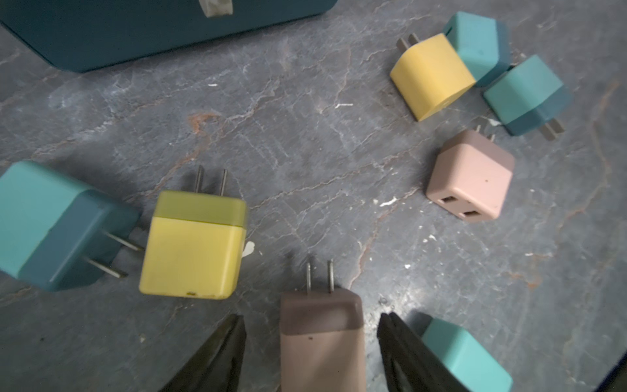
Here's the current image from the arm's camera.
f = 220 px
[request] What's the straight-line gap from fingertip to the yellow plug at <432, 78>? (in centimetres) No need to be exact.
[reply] about 16 cm
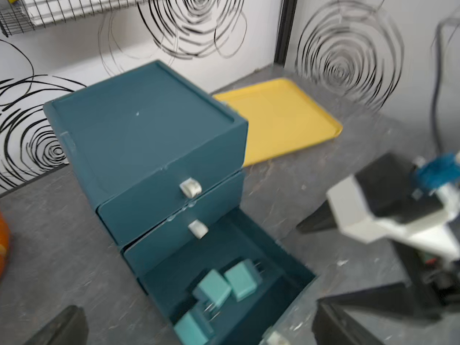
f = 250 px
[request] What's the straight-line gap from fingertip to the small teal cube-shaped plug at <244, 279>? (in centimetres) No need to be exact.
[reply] about 29 cm
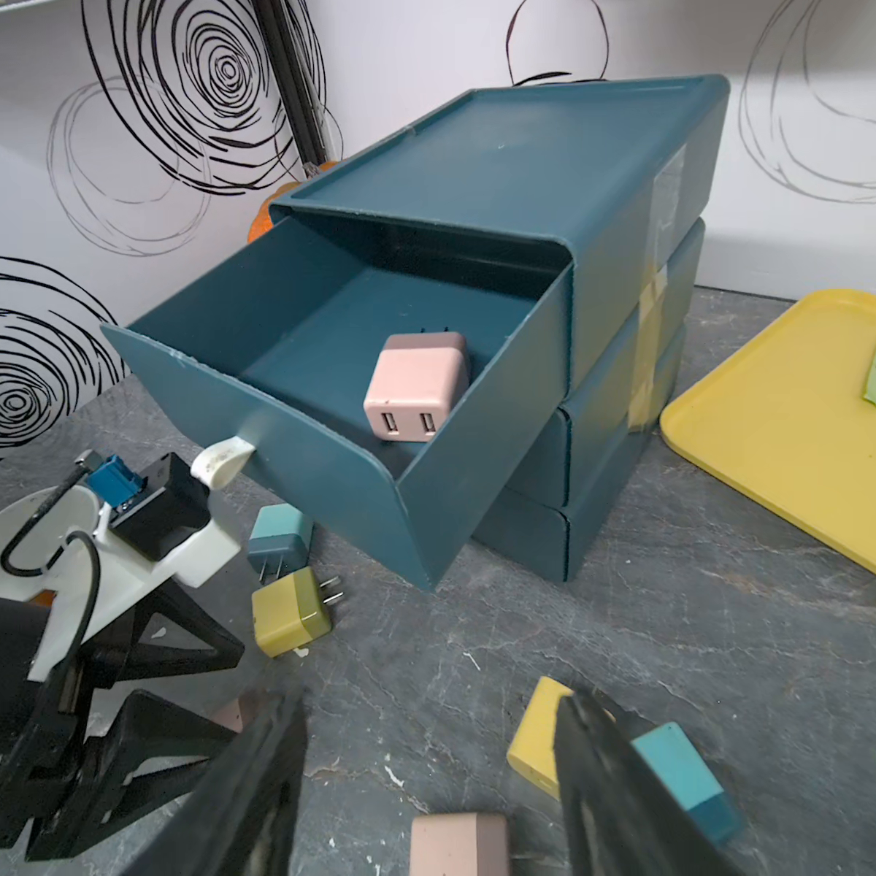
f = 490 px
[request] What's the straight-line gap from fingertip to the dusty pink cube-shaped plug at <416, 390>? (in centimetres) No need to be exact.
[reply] about 14 cm
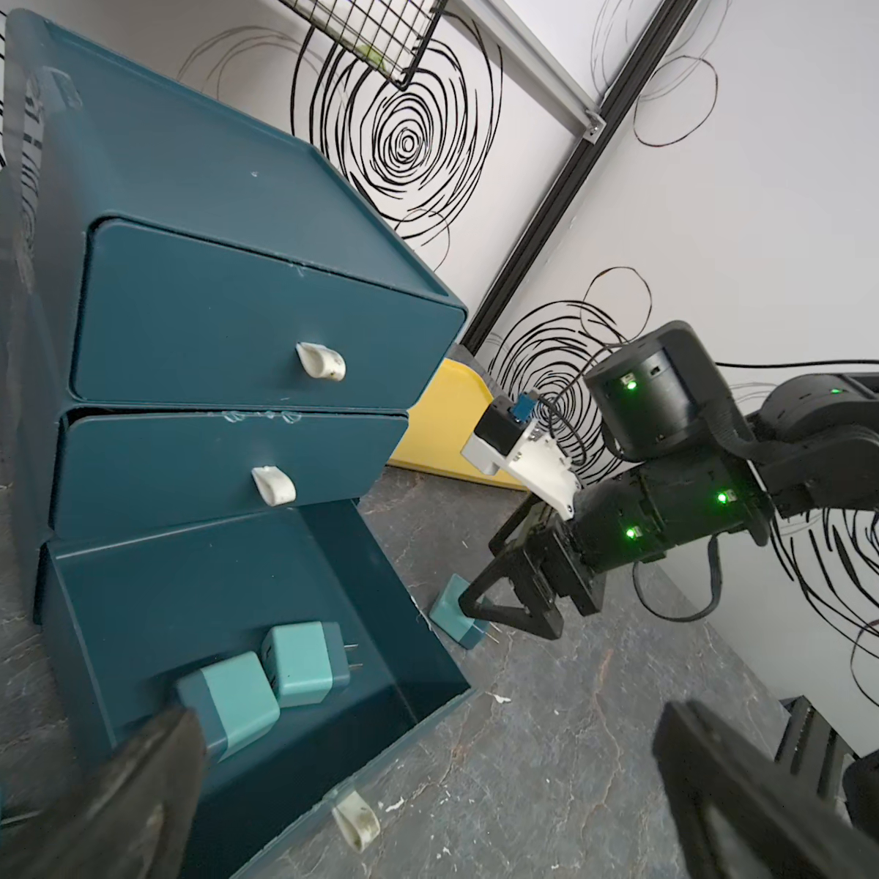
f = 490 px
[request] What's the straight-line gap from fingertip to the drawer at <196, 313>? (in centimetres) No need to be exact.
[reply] about 16 cm
